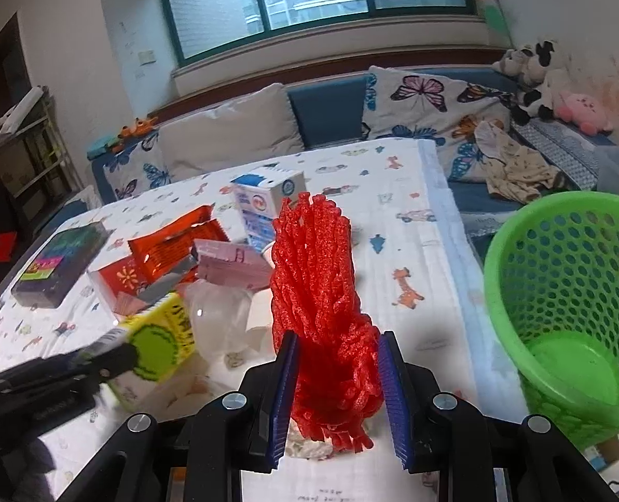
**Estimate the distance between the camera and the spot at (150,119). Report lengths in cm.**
around 147.1 centimetres

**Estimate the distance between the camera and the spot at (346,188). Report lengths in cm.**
around 45.9 centimetres

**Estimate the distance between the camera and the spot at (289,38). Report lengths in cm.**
around 163.1 centimetres

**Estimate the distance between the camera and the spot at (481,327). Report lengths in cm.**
around 22.1 centimetres

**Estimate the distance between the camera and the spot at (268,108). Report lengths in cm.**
around 116.3 centimetres

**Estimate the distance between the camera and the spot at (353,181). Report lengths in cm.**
around 47.1 centimetres

